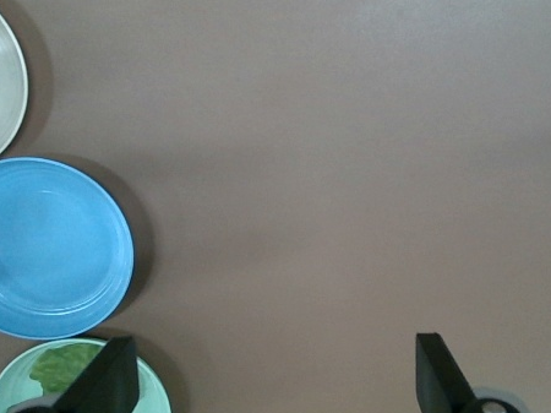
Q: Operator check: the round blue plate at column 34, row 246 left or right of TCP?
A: Left.
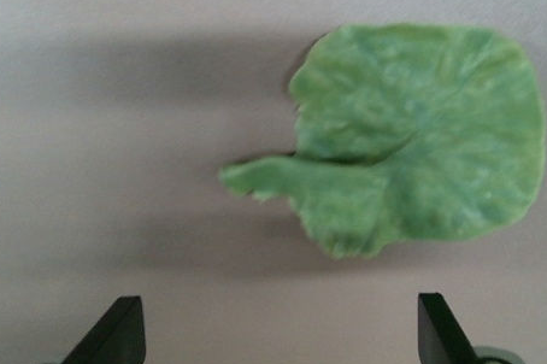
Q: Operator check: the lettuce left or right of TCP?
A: Right.
